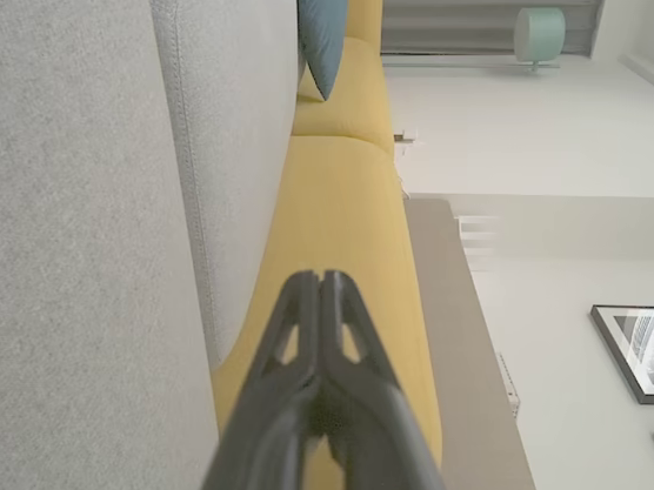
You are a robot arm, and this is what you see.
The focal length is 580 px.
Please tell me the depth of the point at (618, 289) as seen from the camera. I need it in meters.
Roughly 2.090 m.
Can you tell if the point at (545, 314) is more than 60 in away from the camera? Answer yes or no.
Yes.
